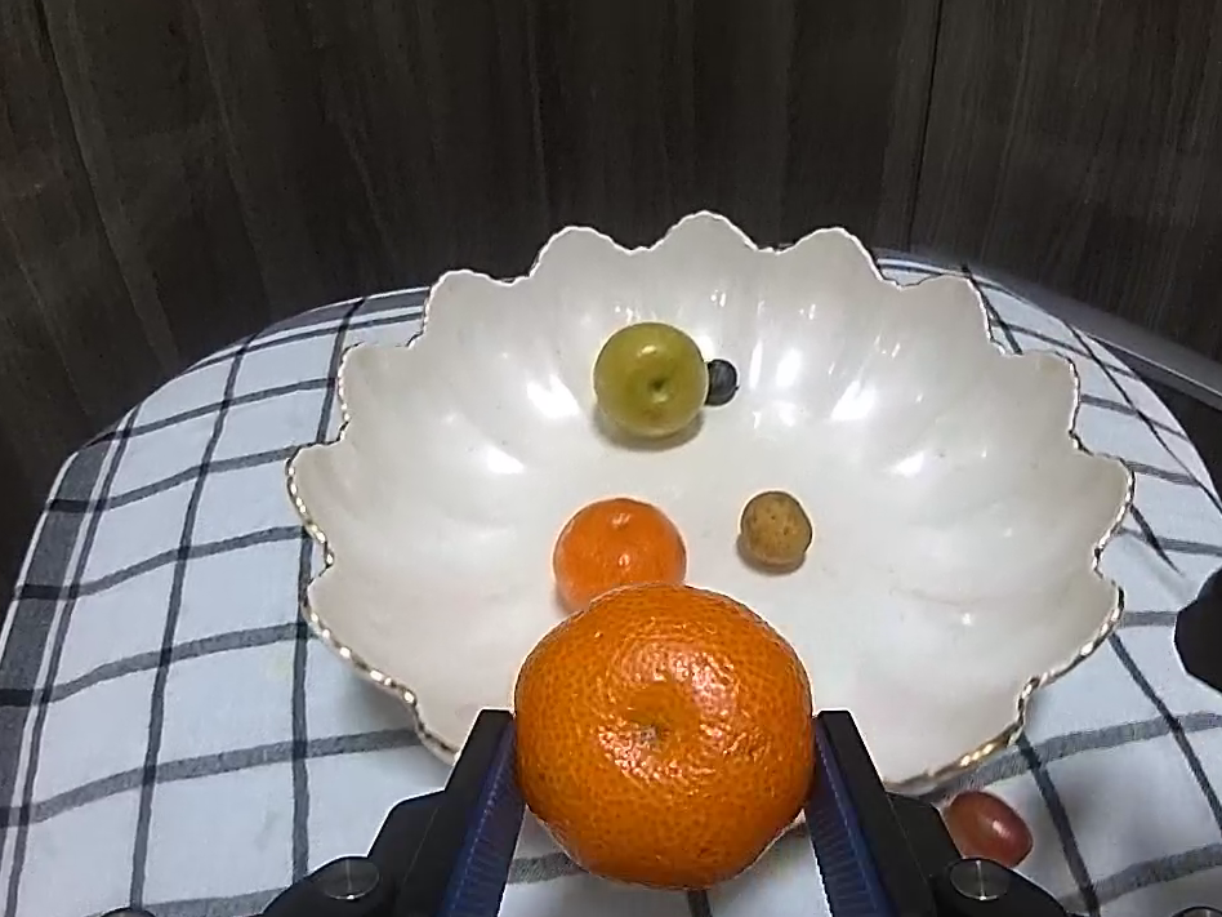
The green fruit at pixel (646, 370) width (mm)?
Approximately 47 millimeters.
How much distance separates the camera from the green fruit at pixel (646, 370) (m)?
About 0.314 meters.
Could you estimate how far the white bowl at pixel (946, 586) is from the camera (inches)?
11.1 inches or so.
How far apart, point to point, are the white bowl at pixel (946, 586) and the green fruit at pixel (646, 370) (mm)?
My estimate is 145 millimeters.
